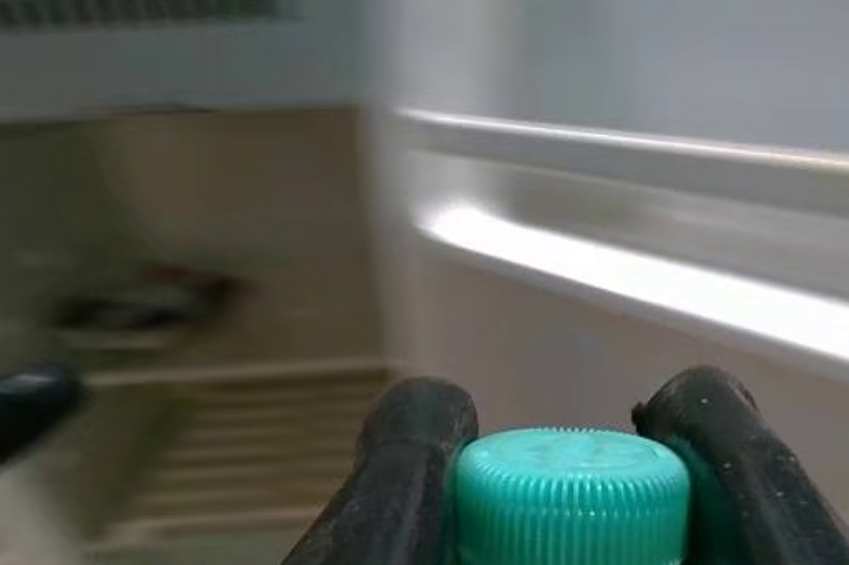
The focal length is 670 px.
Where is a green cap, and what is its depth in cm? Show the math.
Pixel: (572, 514)
Edge pixels: (459, 528), (687, 528)
Span in the image = 687 - 459 = 228 px
Actual span ≈ 2.5 cm
Distance = focal length × actual span / span in the image = 670 × 2.5 / 228 = 7.3 cm
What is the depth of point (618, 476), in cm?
7.0
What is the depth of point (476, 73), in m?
0.248
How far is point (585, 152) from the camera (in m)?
0.216
